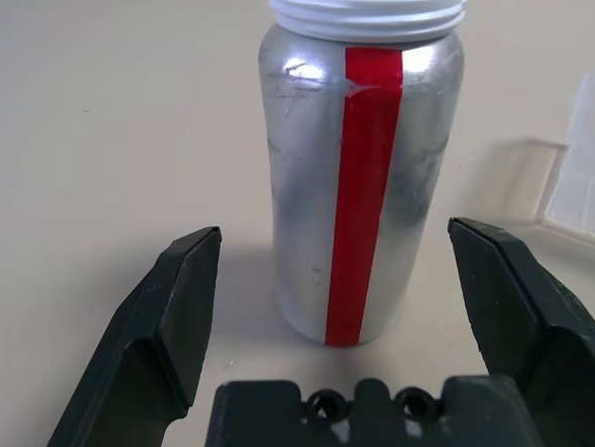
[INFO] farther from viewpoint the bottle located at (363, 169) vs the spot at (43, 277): spot at (43, 277)
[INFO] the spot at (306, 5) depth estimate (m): 0.080
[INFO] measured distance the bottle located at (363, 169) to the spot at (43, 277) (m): 0.140
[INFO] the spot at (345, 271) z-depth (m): 0.121
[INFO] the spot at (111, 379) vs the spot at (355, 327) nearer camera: spot at (111, 379)
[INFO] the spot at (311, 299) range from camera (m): 0.133
